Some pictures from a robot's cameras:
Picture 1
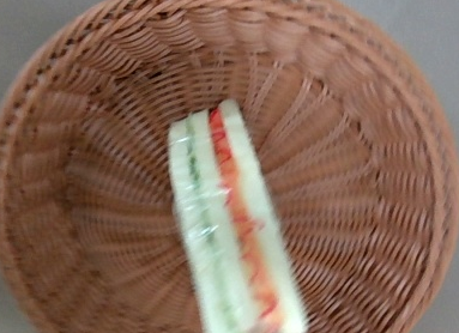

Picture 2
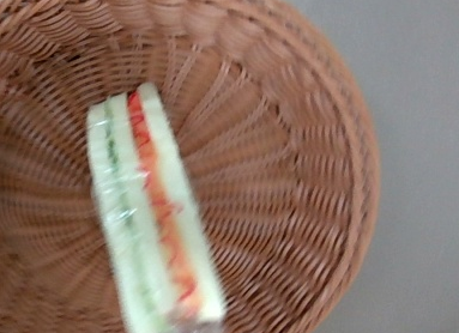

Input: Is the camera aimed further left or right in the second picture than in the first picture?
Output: right
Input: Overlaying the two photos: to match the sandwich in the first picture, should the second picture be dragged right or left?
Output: right
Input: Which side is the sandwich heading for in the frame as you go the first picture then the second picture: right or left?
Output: left
